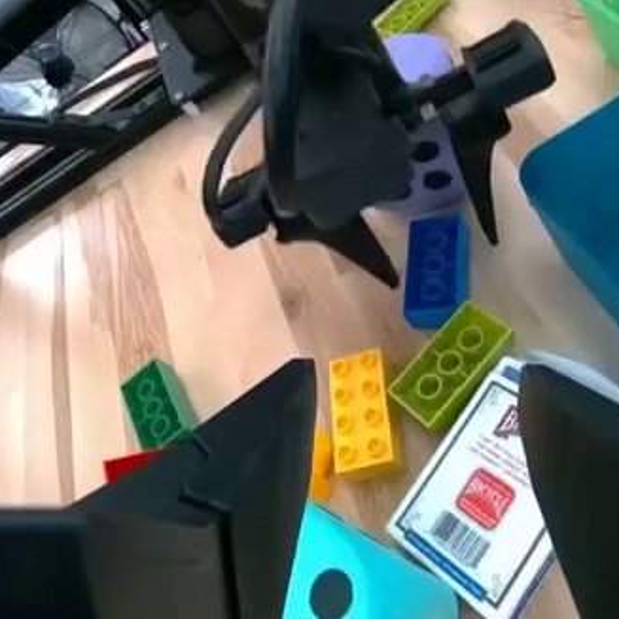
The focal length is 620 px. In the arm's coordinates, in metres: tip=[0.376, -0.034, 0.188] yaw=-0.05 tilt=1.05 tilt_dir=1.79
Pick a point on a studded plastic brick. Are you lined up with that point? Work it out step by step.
Studded plastic brick: at (366, 449)
Where the gripper would land, going straight down: (588, 583)
Error right in the picture ≈ -0.090 m
Error up in the picture ≈ 0.063 m
Picture right, in the arm's axes = (cos(yaw), sin(yaw)) = (cos(-0.05), sin(-0.05)) = (0.999, -0.050)
Picture up, in the arm's axes = (-sin(yaw), cos(yaw)) = (0.050, 0.999)
Move = error right × picture right + error up × picture up = -0.090 × (0.999, -0.050) + 0.063 × (0.050, 0.999) = (-0.087, 0.067) m
Goal = tip + move = (0.376, -0.034) + (-0.087, 0.067) = (0.289, 0.033) m
Distance to move = √((-0.087)² + 0.067²) = 0.110 m
Lined up (within 0.02 m)? 0.110 ≥ 0.02, so no
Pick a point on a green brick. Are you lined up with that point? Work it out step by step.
Green brick: at (432, 389)
Where the gripper would land, going straight down: (588, 583)
Error right in the picture ≈ -0.057 m
Error up in the picture ≈ 0.093 m
Picture right, in the arm's axes = (cos(yaw), sin(yaw)) = (cos(-0.05), sin(-0.05)) = (0.999, -0.050)
Picture up, in the arm's axes = (-sin(yaw), cos(yaw)) = (0.050, 0.999)
Move = error right × picture right + error up × picture up = -0.057 × (0.999, -0.050) + 0.093 × (0.050, 0.999) = (-0.052, 0.096) m
Goal = tip + move = (0.376, -0.034) + (-0.052, 0.096) = (0.324, 0.062) m
Distance to move = √((-0.052)² + 0.096²) = 0.109 m
Lined up (within 0.02 m)? 0.109 ≥ 0.02, so no
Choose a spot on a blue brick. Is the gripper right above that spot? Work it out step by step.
Blue brick: at (438, 260)
Where the gripper would land, going straight down: (588, 583)
Error right in the picture ≈ -0.045 m
Error up in the picture ≈ 0.167 m
Picture right, in the arm's axes = (cos(yaw), sin(yaw)) = (cos(-0.05), sin(-0.05)) = (0.999, -0.050)
Picture up, in the arm's axes = (-sin(yaw), cos(yaw)) = (0.050, 0.999)
Move = error right × picture right + error up × picture up = -0.045 × (0.999, -0.050) + 0.167 × (0.050, 0.999) = (-0.037, 0.169) m
Goal = tip + move = (0.376, -0.034) + (-0.037, 0.169) = (0.339, 0.135) m
Distance to move = √((-0.037)² + 0.169²) = 0.173 m
Lined up (within 0.02 m)? 0.173 ≥ 0.02, so no
